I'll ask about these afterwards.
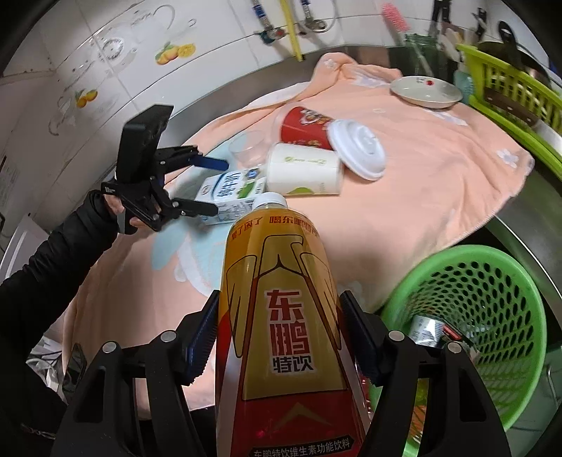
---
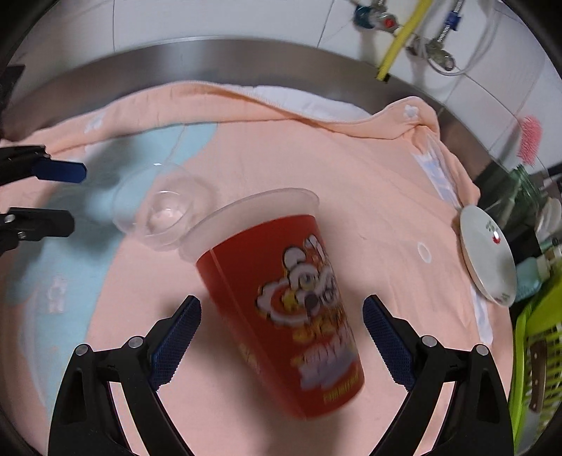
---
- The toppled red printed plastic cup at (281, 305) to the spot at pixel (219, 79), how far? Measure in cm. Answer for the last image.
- I'd say 32.6 cm.
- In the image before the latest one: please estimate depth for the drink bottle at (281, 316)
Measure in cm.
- 8.4 cm or so.
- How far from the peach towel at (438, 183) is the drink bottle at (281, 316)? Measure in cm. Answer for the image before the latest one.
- Just about 26.5 cm.
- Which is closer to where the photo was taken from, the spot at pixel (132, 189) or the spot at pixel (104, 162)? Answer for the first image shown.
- The spot at pixel (132, 189) is nearer.
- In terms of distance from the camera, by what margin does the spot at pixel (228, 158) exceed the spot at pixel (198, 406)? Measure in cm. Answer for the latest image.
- The spot at pixel (228, 158) is farther by 11.6 cm.
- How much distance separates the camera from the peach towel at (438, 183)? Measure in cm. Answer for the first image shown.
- Approximately 21.7 cm.
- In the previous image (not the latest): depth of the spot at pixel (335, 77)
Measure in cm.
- It's about 49.7 cm away.
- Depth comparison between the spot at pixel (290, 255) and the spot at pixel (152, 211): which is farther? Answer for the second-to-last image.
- The spot at pixel (152, 211) is more distant.
